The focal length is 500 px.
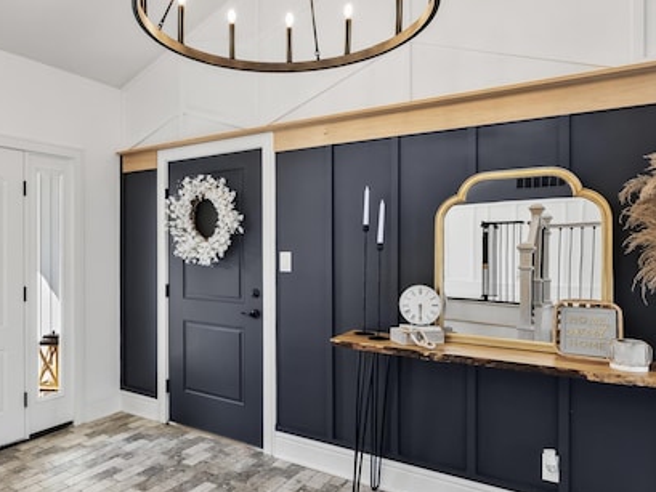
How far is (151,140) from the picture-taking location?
3958mm

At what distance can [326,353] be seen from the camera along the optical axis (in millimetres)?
3241

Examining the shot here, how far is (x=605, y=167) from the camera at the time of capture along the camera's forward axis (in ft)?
8.47

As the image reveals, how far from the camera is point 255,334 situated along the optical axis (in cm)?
348

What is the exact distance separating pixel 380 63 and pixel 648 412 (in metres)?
2.25

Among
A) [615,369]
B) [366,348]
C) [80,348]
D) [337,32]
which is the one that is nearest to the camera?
[615,369]

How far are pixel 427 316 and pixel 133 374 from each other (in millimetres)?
2648

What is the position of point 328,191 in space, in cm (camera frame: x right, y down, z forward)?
(-1, -35, 323)

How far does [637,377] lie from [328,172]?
1908 mm

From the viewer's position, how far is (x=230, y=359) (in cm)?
360

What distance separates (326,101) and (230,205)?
3.16 ft

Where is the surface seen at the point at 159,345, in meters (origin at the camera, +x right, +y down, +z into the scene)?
(-1.39, 0.82, 3.92)

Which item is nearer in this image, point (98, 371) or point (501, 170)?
point (501, 170)

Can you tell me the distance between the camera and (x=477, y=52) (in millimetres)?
2795

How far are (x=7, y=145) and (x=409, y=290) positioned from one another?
2929 millimetres

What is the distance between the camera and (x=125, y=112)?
4140mm

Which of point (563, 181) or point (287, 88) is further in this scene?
point (287, 88)

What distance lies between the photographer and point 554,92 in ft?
8.73

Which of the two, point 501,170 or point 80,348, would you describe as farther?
point 80,348

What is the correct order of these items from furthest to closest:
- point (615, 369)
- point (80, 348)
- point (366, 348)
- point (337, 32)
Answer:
1. point (80, 348)
2. point (337, 32)
3. point (366, 348)
4. point (615, 369)

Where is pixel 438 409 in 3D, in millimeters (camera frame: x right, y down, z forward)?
(612, 932, 2927)

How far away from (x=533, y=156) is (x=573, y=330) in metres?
0.89

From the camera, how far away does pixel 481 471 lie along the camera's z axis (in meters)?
2.81
